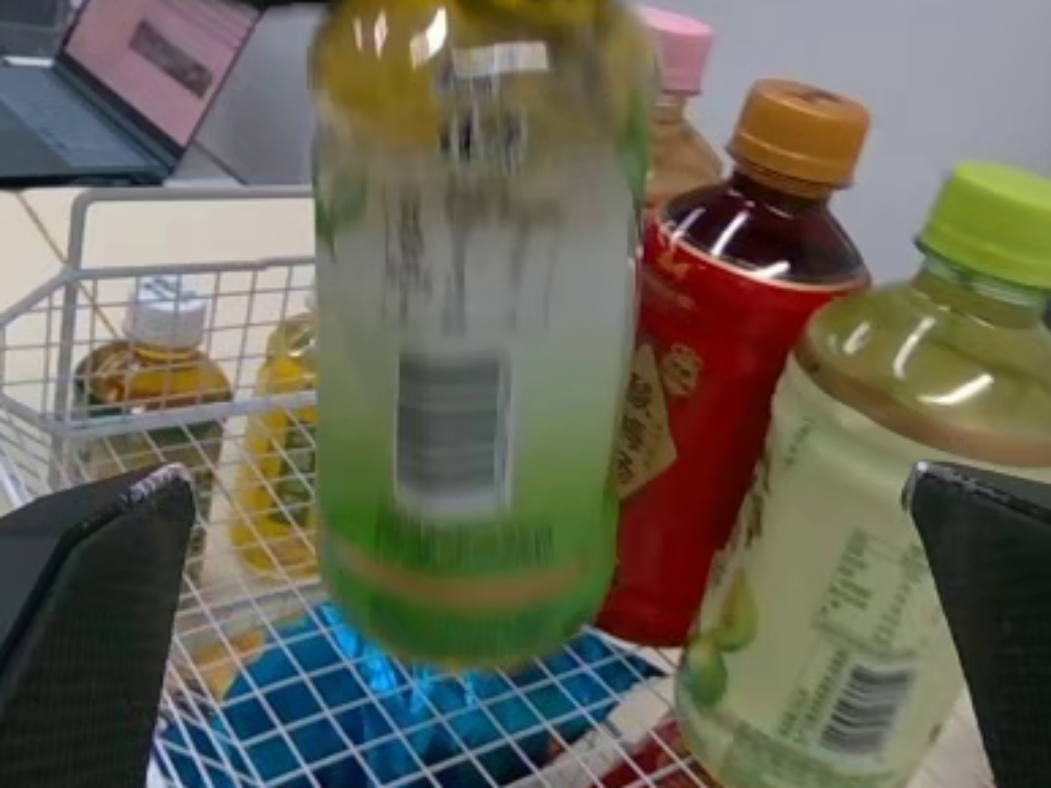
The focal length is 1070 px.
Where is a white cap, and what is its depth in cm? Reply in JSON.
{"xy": [167, 313], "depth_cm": 40.5}
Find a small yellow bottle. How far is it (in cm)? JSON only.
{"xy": [264, 474], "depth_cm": 44.9}
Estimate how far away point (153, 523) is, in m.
0.092
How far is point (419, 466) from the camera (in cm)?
19.4
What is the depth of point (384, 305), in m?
0.182
